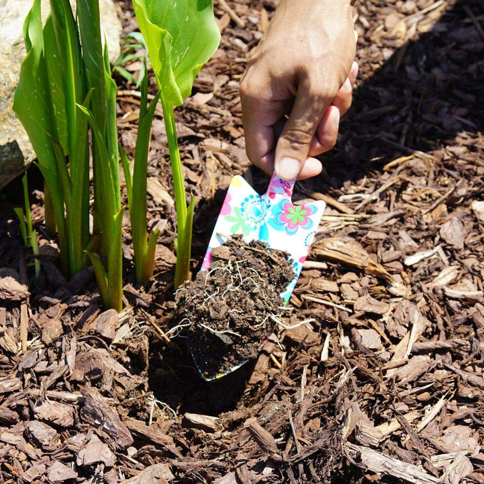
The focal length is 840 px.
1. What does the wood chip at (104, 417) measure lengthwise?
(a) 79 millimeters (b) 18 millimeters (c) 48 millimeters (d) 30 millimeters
(c) 48 millimeters
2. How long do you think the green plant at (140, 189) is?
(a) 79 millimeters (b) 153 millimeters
(b) 153 millimeters
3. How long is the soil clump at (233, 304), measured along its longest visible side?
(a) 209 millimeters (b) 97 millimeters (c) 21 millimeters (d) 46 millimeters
(b) 97 millimeters
